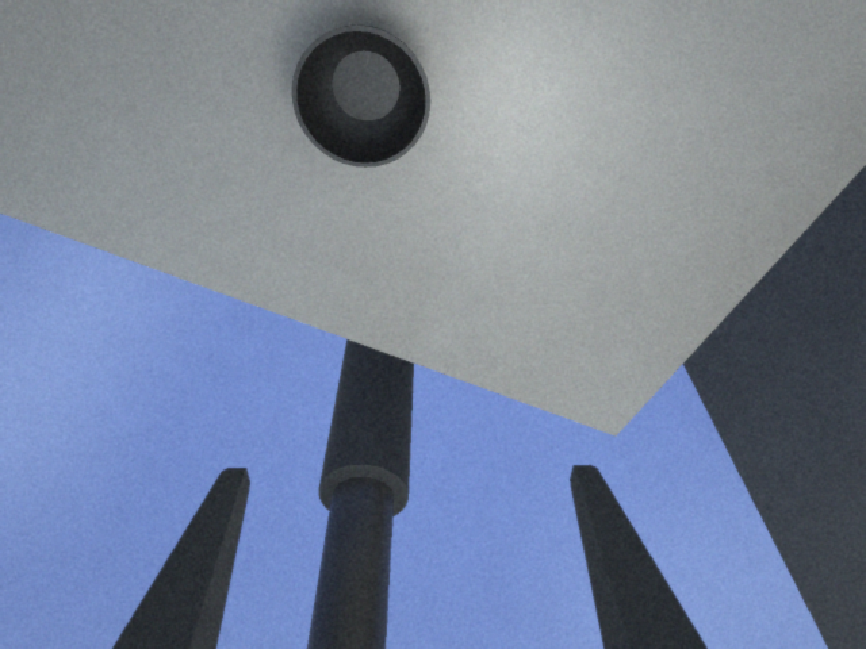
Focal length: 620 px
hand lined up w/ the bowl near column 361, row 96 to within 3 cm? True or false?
false
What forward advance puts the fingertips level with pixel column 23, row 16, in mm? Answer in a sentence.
The forward distance from the fingertips along the gripper's axis to pixel column 23, row 16 is 333 mm.
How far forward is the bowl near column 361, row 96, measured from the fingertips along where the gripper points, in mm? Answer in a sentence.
For the fingertips to be even with the bowl near column 361, row 96, the arm must advance 321 mm.
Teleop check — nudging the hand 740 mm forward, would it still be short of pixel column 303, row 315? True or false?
false
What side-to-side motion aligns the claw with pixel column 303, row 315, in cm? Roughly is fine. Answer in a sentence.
With respect to the gripper tips, the lateral displacement of pixel column 303, row 315 is 9 cm to the left.
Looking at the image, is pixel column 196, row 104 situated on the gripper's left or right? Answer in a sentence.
With the gripper as reference, pixel column 196, row 104 sits to the left.
